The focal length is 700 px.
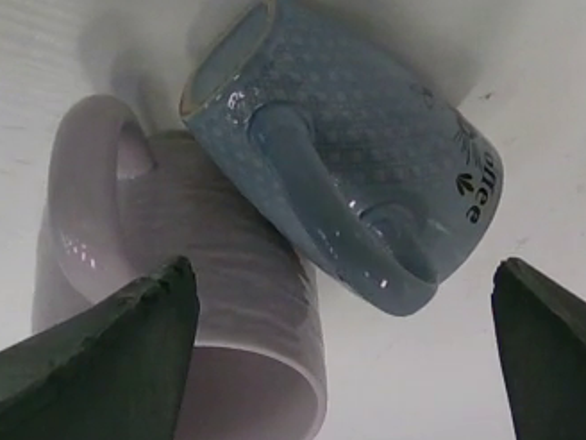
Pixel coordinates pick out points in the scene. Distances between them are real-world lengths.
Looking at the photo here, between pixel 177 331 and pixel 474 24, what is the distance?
15.4 centimetres

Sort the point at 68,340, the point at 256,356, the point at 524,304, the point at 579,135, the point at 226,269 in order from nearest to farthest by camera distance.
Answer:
the point at 68,340, the point at 524,304, the point at 226,269, the point at 256,356, the point at 579,135

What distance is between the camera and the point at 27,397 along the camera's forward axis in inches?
3.00

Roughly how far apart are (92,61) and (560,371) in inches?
6.93

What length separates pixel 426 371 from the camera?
0.371m

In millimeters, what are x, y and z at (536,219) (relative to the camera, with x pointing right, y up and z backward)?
(108, 0, -300)

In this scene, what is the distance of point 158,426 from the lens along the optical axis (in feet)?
0.396

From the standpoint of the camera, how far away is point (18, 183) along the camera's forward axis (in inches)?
9.95

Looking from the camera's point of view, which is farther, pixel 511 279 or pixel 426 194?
pixel 426 194

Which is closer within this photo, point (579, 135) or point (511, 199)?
point (579, 135)

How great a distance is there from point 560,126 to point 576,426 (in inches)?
7.72

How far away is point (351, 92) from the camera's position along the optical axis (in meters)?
0.188

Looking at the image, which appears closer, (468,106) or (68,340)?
(68,340)

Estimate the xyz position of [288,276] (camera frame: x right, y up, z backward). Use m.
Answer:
(-0.001, -0.017, -0.218)

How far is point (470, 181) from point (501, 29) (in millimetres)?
65

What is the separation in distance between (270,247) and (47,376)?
0.451 feet

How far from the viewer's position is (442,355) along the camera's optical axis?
36.2 cm

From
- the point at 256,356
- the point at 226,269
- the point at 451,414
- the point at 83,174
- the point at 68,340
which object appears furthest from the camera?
the point at 451,414

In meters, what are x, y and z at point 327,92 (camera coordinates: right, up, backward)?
(0.010, 0.034, -0.185)

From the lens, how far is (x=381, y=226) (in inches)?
7.49

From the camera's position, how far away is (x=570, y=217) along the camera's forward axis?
302mm

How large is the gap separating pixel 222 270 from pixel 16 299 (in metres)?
0.131

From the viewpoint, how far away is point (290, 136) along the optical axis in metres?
0.180
